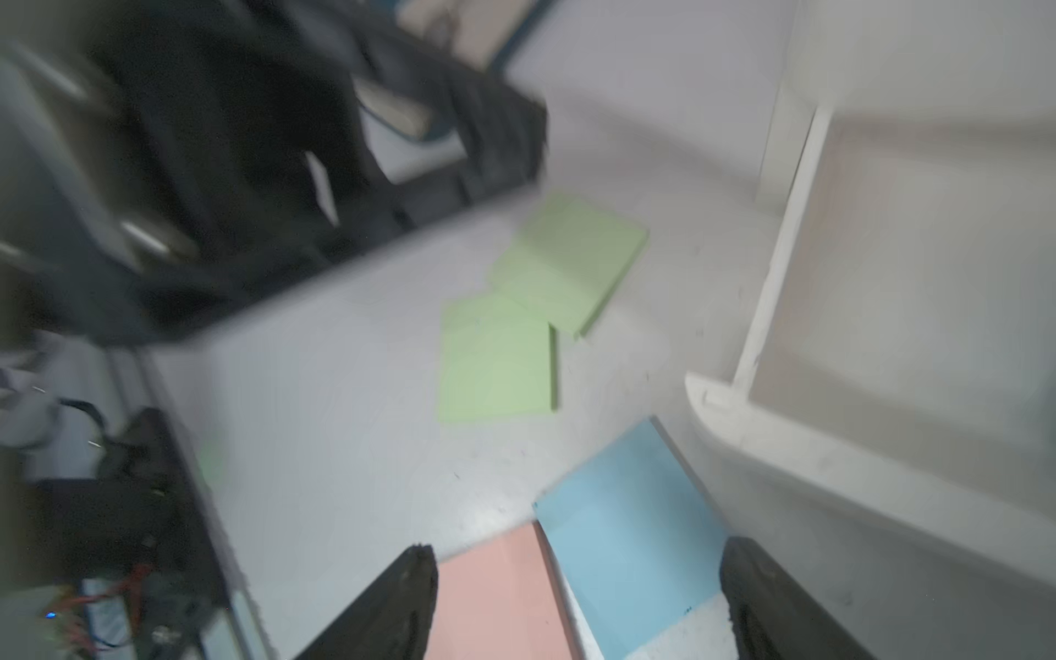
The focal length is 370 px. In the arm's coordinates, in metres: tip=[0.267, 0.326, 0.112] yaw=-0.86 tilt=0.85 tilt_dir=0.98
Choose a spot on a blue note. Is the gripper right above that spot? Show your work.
Blue note: pixel (628, 515)
Where the gripper would land: (612, 517)
Error right in the image ≈ 0.008 m
Error up in the image ≈ 0.002 m
Image right, in the arm's axes = (cos(yaw), sin(yaw)) = (cos(-0.86), sin(-0.86)) = (0.652, -0.758)
Image up, in the arm's axes = (-sin(yaw), cos(yaw)) = (0.758, 0.652)
Move = error right · image right + error up · image up = 0.008 · (0.652, -0.758) + 0.002 · (0.758, 0.652) = (0.007, -0.005) m
Target = tip + move = (0.267, 0.326) + (0.007, -0.005) = (0.274, 0.321) m
Distance to move = √(0.007² + (-0.005)²) = 0.009 m
Lined up (within 0.02 m)? 0.009 < 0.02, so yes
